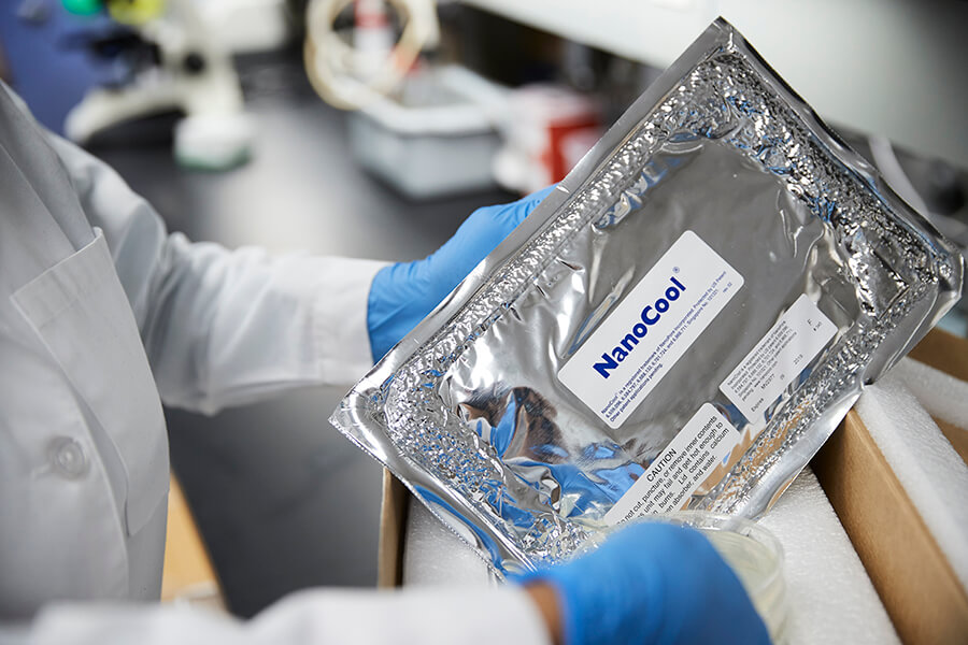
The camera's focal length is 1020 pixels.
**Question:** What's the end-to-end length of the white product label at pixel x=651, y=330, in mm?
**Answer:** About 96 millimeters.

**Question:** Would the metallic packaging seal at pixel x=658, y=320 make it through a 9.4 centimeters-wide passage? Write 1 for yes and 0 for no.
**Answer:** 0

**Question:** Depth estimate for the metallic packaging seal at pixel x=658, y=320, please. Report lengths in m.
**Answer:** About 0.490 meters.

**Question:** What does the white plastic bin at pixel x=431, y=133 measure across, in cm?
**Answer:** About 25.4 centimeters.

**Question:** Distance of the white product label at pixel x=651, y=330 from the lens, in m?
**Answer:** About 0.490 meters.

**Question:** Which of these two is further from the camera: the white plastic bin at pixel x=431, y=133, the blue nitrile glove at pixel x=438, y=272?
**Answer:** The white plastic bin.

